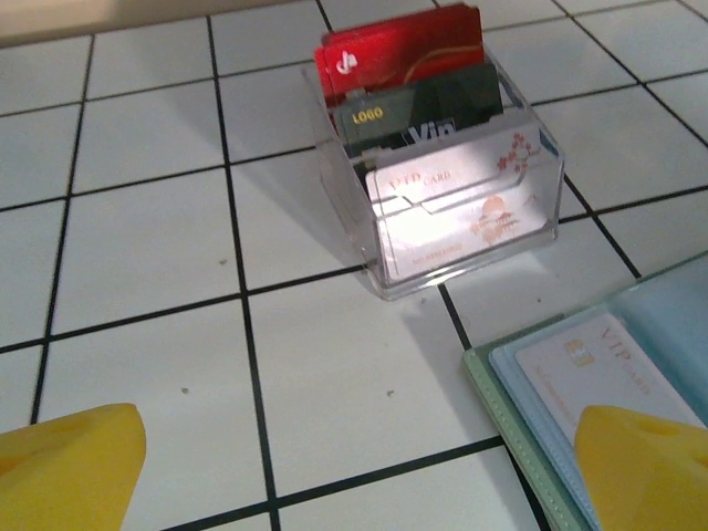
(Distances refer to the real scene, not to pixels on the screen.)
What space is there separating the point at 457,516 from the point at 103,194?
0.263 m

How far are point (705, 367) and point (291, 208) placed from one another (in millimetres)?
215

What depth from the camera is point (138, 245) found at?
9.76 inches

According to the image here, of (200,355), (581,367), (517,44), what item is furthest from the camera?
(517,44)

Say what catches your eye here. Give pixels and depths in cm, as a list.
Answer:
- sleeved credit card [597,371]: 18.7 cm

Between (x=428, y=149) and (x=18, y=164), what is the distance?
273 millimetres

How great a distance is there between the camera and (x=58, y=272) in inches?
9.44

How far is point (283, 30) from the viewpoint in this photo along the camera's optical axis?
37.1 cm

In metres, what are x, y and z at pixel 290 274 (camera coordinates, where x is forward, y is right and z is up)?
(0.233, -0.033, -0.004)

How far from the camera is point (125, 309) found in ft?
0.738

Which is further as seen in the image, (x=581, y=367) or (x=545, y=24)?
(x=545, y=24)

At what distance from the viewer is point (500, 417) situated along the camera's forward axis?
0.589ft

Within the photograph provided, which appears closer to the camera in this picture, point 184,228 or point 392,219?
point 392,219

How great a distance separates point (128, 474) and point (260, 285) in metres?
0.144

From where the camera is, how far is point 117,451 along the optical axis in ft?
0.279

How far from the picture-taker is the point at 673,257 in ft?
0.754

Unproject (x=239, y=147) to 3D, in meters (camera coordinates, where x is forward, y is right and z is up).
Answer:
(0.290, -0.075, 0.080)

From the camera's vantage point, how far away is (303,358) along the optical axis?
8.13 inches
